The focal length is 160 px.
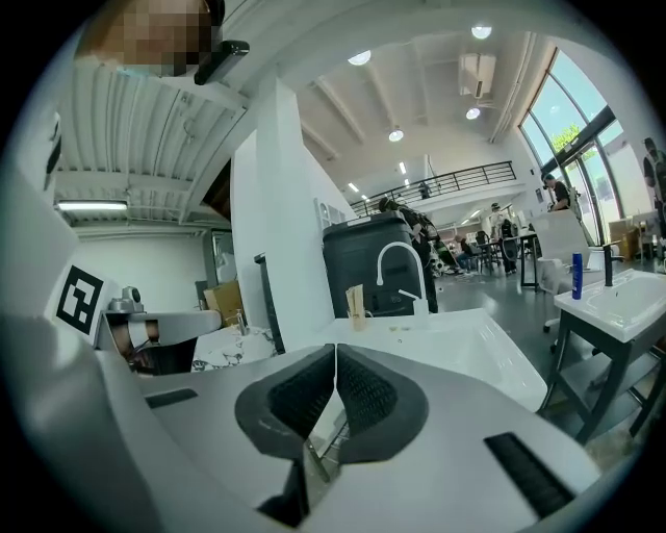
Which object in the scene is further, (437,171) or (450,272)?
(437,171)

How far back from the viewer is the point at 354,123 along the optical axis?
4079 millimetres

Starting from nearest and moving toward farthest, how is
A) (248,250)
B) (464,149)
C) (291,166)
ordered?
(291,166)
(248,250)
(464,149)

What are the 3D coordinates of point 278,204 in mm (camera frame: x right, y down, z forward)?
(-292, -314, 729)

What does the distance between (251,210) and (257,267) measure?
0.599 meters

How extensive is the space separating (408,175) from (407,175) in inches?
1.54

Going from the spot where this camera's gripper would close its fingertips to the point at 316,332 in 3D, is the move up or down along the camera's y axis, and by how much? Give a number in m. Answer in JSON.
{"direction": "down", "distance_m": 0.278}

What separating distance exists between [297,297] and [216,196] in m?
2.744

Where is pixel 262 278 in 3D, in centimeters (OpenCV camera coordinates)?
(-65.7, 10.1, 131.8)

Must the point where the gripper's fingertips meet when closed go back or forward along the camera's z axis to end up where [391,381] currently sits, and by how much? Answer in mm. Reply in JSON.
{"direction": "back", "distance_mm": 47}

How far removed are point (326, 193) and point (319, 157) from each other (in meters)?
3.415

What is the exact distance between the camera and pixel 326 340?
2.152ft

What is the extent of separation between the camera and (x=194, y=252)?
2961mm

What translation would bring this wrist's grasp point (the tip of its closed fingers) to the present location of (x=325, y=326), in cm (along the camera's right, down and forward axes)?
(-5.4, 26.3, 69.9)

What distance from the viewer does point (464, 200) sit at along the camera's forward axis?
4.182m

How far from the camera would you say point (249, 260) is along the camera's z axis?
4.640ft

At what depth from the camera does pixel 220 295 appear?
51.32 inches

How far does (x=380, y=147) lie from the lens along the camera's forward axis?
190.75 inches

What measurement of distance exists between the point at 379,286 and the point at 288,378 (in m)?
0.834

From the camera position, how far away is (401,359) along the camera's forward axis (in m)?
0.079

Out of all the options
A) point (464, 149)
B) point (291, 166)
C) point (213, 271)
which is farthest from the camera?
point (464, 149)

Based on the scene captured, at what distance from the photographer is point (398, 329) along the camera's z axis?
600 mm

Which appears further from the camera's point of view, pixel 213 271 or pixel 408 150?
pixel 408 150

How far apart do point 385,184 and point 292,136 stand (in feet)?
18.580

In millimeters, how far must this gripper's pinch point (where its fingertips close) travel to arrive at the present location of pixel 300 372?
38

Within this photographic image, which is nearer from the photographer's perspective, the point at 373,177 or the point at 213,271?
the point at 213,271

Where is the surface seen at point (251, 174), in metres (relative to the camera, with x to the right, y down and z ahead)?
(-0.957, -1.042, 1.483)
